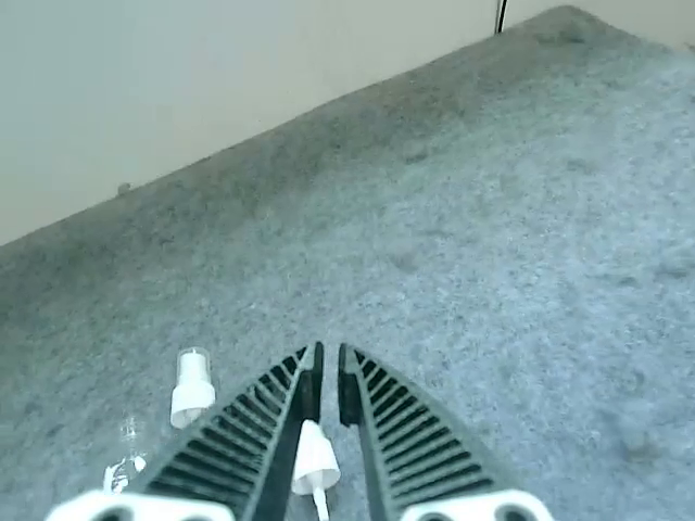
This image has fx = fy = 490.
Question: Is the surface at column 365, row 268 more in the foreground than the surface at column 57, row 258?
Answer: Yes.

Question: Which one is deeper in the image, the surface at column 250, row 166 or the surface at column 75, row 287?
Answer: surface at column 250, row 166

Question: Nearer to camera: the surface at column 3, row 326, or the surface at column 104, row 426?
Answer: surface at column 104, row 426

